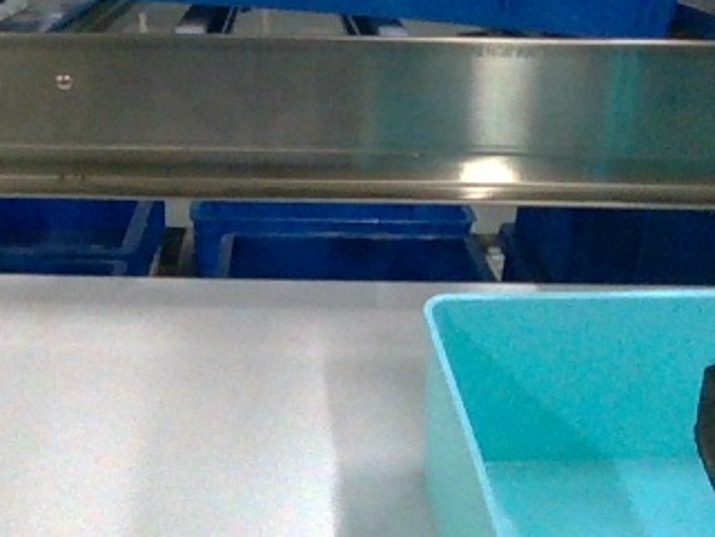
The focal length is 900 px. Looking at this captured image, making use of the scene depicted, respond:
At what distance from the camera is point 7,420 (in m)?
0.481

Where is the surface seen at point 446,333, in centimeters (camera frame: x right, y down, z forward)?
(3.9, 2.9, 42.0)

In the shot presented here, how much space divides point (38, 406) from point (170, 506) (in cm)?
10.8

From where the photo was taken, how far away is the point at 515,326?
0.426 metres

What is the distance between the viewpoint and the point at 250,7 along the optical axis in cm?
63.6

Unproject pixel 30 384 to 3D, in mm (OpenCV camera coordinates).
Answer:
(-190, 67, 508)

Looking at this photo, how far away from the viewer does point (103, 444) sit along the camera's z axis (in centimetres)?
47.1

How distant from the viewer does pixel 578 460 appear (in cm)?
47.3

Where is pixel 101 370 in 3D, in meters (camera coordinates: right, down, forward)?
(-0.152, 0.061, 0.523)

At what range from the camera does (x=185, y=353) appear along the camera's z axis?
0.542 metres

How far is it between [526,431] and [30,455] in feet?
0.831

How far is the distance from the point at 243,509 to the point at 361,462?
0.067m

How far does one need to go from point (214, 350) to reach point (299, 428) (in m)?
0.087

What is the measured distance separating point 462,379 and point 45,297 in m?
0.298

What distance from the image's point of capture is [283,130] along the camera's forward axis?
1.708ft

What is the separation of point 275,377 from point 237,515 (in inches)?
4.16

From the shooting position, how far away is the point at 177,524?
0.430 m

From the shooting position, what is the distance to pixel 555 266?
1.037m
